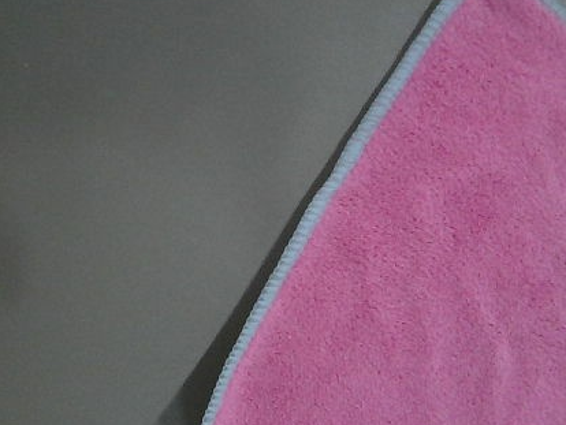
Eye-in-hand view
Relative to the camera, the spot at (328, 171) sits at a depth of 24.3 centimeters.
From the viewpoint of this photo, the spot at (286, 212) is 23.9 centimeters away.
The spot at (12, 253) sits 20.8 centimeters from the camera.
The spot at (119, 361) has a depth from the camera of 22.4 centimeters.
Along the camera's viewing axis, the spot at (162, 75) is 21.8 centimeters out.
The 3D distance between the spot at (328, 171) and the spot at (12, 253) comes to 11.7 centimeters.
